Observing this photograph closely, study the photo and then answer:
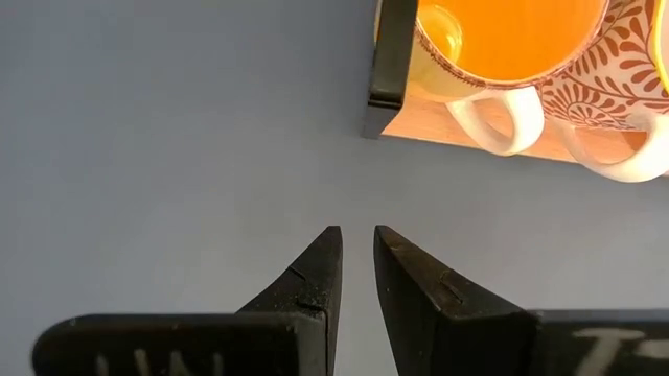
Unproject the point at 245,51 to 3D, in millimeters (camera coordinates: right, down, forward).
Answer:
(-69, -109, 266)

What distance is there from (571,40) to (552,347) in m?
0.145

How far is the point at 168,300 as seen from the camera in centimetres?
28.2

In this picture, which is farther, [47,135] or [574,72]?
[47,135]

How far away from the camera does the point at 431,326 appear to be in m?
0.064

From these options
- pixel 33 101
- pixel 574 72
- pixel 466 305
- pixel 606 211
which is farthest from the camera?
pixel 606 211

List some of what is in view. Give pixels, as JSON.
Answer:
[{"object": "yellow-orange mug", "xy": [513, 38]}]

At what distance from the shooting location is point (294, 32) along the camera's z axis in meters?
0.268

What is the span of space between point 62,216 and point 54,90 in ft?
0.324

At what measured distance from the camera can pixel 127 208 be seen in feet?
0.891

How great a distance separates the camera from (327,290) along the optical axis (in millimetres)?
65

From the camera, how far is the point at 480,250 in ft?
0.988

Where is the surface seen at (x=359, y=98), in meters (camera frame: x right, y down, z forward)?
(0.022, -0.074, 0.278)

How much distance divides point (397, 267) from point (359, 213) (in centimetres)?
20.7

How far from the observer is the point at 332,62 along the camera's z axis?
0.895ft

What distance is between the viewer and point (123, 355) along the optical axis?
36mm

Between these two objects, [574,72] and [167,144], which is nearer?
[574,72]

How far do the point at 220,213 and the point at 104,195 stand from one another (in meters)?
0.092
